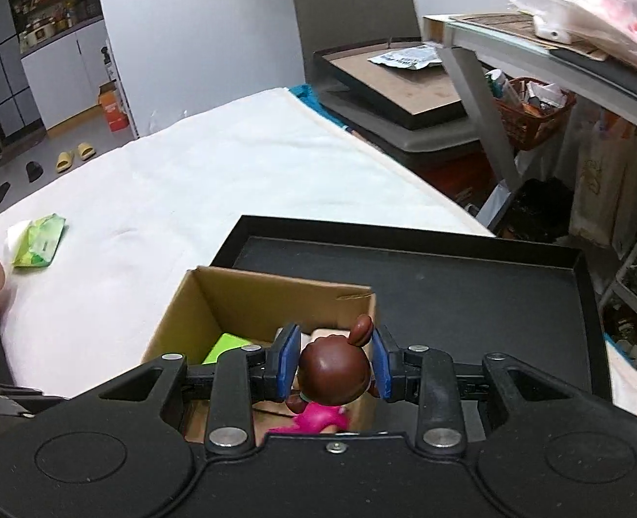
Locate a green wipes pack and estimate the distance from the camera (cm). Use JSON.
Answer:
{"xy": [38, 242], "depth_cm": 48.6}

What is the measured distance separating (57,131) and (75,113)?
20.9cm

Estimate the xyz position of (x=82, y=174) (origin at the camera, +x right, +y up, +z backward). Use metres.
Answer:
(-0.534, 0.182, -0.680)

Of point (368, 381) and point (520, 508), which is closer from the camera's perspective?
point (520, 508)

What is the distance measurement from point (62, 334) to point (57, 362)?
4.4 centimetres

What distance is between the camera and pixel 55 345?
0.38 metres

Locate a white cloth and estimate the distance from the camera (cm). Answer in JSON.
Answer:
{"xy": [209, 171], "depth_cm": 59.5}

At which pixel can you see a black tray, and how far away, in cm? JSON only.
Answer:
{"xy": [473, 284], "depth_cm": 37.3}

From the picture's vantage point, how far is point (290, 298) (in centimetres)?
29.4

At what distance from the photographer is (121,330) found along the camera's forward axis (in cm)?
38.5

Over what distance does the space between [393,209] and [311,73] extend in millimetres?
596

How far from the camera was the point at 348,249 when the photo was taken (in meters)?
0.43

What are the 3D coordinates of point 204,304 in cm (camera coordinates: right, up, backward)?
(-10.5, -4.2, -32.2)

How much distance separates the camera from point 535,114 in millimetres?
570

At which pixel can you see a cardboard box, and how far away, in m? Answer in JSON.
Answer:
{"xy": [209, 298], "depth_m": 0.322}

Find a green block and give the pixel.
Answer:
(228,345)

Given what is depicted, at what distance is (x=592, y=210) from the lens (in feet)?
1.80

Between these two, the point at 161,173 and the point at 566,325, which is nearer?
the point at 566,325

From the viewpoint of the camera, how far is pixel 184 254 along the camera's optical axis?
460 millimetres

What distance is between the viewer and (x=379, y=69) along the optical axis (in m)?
0.81

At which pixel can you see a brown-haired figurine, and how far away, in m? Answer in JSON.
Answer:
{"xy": [334, 372], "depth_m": 0.122}

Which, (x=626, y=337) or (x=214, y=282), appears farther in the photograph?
(x=626, y=337)

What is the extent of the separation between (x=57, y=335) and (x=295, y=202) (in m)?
0.39
